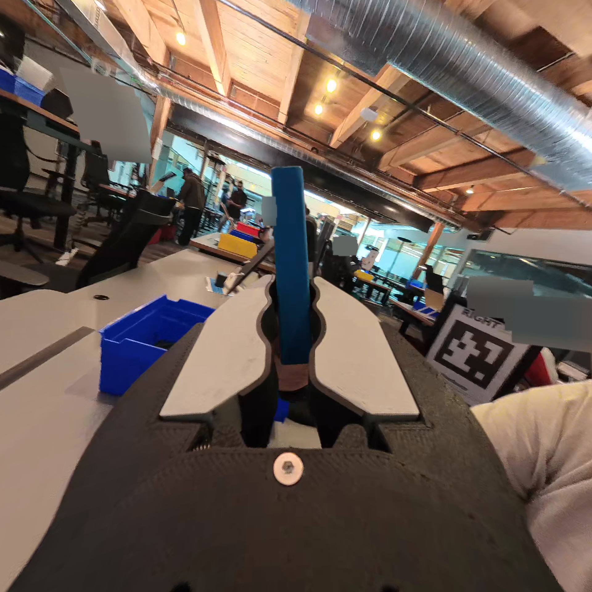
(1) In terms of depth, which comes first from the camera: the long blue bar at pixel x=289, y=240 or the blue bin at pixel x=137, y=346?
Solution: long blue bar
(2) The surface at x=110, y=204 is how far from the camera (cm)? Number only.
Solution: 382.1
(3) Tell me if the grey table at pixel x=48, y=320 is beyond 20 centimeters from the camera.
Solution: Yep
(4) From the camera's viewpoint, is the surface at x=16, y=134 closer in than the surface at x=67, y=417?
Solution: Nope
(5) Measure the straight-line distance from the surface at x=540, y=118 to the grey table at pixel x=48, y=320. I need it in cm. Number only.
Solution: 339.3
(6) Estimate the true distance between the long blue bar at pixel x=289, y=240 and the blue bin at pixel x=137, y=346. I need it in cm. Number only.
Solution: 33.0
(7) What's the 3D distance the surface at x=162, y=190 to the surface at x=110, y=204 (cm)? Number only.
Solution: 130.2
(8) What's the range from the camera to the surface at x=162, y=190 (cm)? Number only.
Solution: 491.4
